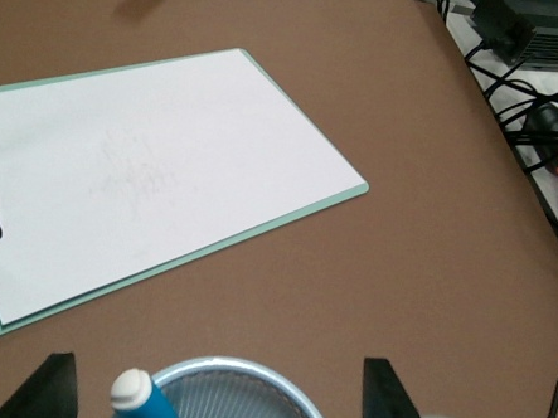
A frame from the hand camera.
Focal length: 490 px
Give the pixel coordinates of the cup.

(284, 392)

